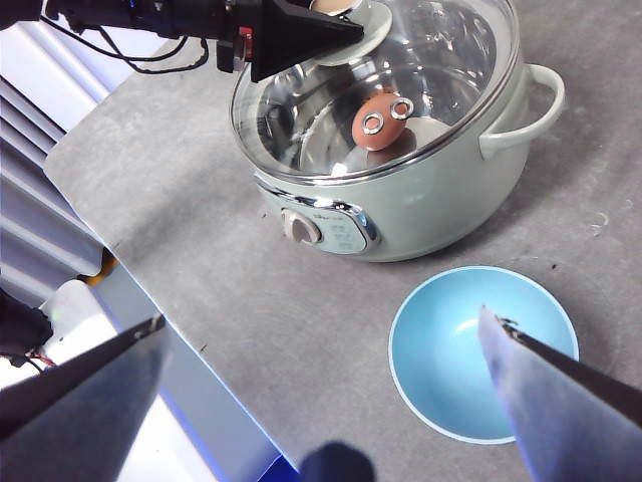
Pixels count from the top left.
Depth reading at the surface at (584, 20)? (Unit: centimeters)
50 centimeters.
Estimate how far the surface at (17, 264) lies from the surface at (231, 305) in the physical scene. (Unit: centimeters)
129 centimeters.
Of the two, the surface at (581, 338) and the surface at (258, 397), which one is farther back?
The surface at (258, 397).
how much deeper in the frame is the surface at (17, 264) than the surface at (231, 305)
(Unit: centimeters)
95 centimeters.
